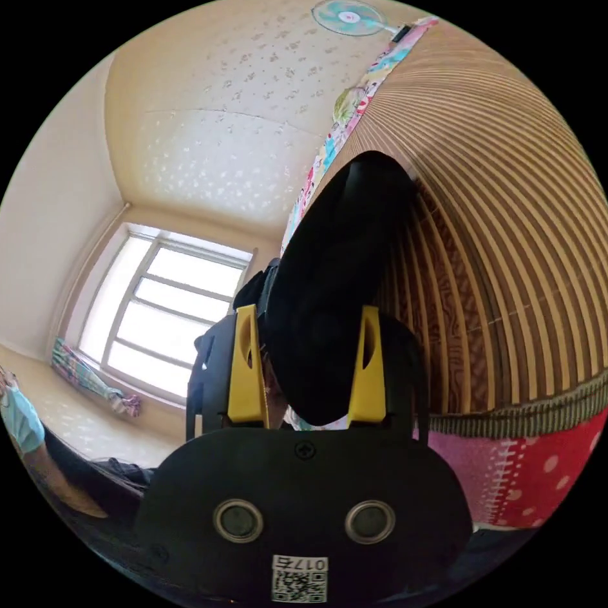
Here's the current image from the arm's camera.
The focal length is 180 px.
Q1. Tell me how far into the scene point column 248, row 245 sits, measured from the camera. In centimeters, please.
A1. 199.6 centimeters

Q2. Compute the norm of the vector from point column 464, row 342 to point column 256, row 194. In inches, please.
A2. 76.6 inches

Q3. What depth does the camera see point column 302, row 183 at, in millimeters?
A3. 1400 millimeters

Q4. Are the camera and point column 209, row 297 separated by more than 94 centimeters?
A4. yes

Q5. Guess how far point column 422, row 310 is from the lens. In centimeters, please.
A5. 10.4 centimeters

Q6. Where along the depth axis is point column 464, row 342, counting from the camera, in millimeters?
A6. 69 millimeters

